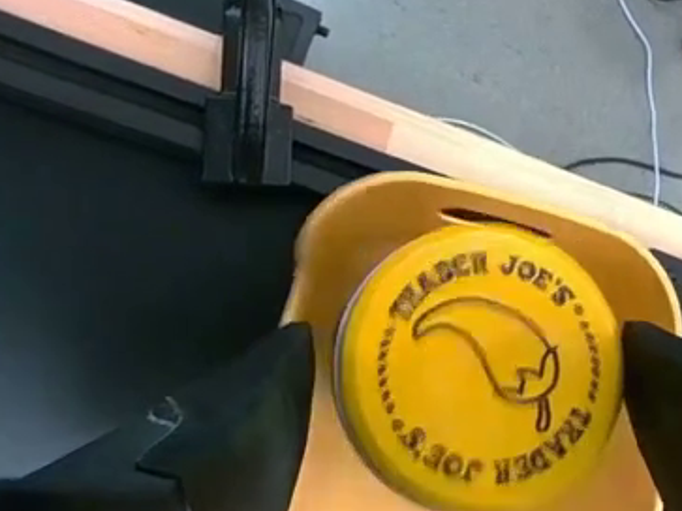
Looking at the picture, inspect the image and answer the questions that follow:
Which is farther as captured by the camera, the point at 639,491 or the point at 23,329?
the point at 23,329

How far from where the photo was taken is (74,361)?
19.2 cm

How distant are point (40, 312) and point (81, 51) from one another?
0.077 m

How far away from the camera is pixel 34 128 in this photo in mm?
197

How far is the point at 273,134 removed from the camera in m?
0.185

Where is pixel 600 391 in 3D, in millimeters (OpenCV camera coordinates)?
(44, 23, 99)

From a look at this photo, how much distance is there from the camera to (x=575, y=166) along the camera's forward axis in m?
1.180

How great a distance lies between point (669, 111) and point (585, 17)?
0.907 feet

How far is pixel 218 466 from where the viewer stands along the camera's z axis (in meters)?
0.068

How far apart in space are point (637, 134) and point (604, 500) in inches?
48.36

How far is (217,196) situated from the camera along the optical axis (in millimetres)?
205

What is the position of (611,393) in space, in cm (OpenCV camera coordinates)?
(4.6, 2.4, 9.9)

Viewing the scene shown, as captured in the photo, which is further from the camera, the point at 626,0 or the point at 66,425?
the point at 626,0

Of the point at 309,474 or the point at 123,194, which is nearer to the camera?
the point at 309,474

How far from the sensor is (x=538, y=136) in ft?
3.847

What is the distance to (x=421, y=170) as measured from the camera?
0.202 meters

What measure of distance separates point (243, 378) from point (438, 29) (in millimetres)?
1178

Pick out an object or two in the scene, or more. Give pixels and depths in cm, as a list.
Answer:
- round yellow plastic jar lid [480,376]: 9.9 cm
